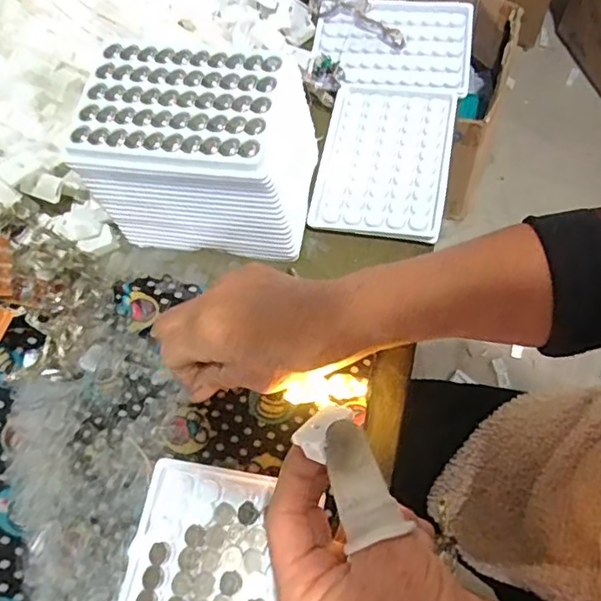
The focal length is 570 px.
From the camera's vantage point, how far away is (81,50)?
0.407 meters

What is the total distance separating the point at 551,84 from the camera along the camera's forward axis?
125.1 cm

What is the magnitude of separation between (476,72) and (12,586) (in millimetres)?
1154

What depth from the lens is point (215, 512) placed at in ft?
1.061

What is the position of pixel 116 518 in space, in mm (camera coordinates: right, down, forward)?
(-109, 131, 363)

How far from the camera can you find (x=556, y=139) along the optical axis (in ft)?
3.916

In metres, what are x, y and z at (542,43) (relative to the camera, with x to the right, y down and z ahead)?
(0.586, -0.622, 1.300)

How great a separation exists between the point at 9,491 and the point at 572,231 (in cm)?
37.6

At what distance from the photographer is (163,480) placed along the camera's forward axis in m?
0.334

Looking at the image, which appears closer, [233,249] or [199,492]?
[199,492]

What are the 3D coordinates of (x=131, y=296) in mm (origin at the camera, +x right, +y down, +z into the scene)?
(-117, -4, 417)

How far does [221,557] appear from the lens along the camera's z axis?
313 mm

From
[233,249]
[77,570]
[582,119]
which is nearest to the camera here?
[77,570]

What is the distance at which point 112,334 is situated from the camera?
40.6 cm

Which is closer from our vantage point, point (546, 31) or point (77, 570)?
point (77, 570)

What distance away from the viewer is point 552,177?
116.8 cm

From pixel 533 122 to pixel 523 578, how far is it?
1.070 meters

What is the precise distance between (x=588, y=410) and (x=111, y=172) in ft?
1.343

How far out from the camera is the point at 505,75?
3.023 ft

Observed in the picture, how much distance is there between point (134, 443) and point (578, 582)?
290 millimetres

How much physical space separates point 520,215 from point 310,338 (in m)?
1.000

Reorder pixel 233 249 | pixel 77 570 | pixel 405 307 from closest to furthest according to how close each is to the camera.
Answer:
pixel 405 307, pixel 77 570, pixel 233 249

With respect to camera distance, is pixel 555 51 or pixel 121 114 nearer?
pixel 121 114
